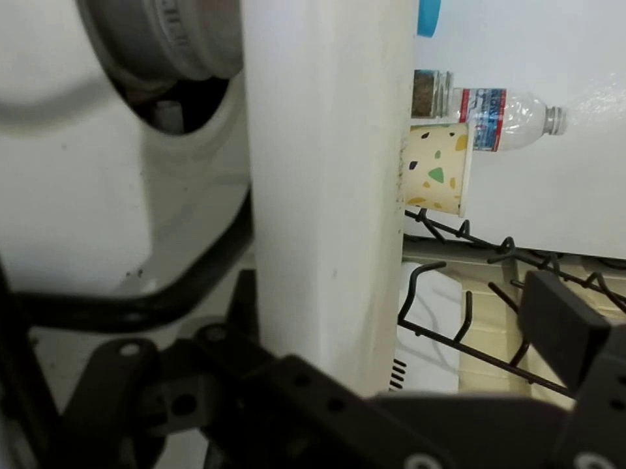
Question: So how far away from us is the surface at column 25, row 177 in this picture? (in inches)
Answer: 4.3 inches

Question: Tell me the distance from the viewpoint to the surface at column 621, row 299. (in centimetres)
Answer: 62.7 centimetres

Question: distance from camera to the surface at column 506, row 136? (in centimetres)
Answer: 47.7 centimetres

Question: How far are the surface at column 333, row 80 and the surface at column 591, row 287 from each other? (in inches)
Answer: 25.0 inches

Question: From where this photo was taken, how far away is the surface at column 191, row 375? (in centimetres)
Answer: 11.0 centimetres

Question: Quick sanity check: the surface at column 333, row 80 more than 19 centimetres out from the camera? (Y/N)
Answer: N

